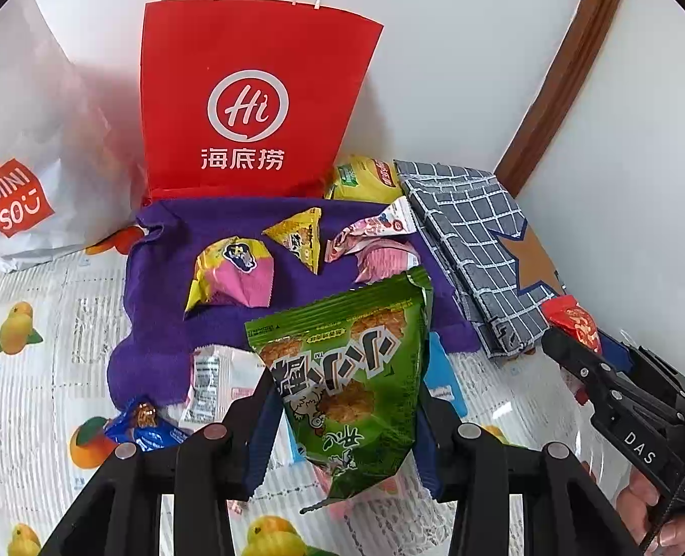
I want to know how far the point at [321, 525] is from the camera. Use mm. ~190 mm
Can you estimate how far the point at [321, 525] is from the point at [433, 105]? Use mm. ~600 mm
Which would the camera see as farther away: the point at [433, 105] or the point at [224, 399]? the point at [433, 105]
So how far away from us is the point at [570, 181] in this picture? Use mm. ~501 mm
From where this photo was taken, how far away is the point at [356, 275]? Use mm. ~367 mm
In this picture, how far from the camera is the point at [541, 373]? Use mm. ~359 mm
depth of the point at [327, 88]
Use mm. ~279 mm
